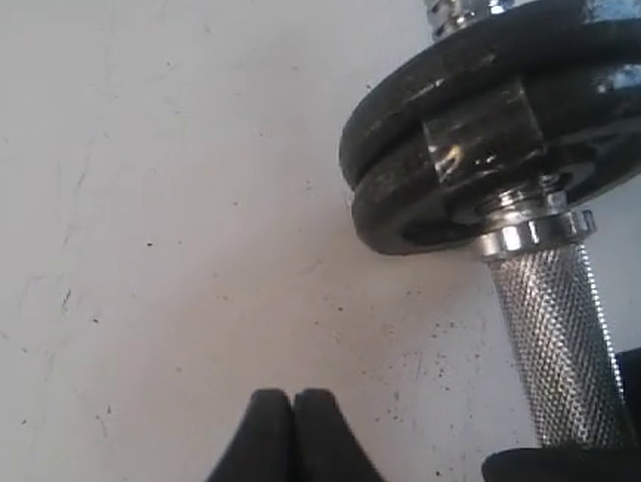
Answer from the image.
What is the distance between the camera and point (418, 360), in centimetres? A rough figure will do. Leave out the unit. 24
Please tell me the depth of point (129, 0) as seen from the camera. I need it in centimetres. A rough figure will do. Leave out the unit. 24
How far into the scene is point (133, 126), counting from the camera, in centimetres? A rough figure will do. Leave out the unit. 23
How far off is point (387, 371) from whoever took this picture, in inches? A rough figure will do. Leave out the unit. 9
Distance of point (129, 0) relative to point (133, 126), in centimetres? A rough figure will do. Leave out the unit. 4
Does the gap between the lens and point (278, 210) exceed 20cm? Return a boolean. true
